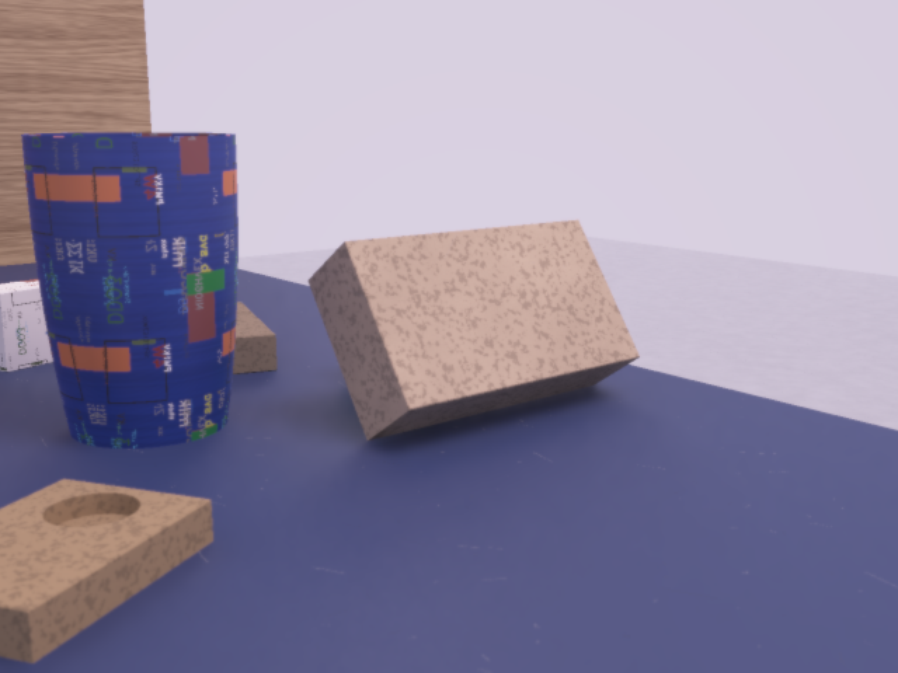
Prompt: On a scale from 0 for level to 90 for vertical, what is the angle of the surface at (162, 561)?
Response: 90°

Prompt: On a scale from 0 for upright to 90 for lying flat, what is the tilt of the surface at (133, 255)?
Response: 3°

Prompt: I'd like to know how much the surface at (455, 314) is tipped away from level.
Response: 56°

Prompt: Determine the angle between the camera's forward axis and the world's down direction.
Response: 78°

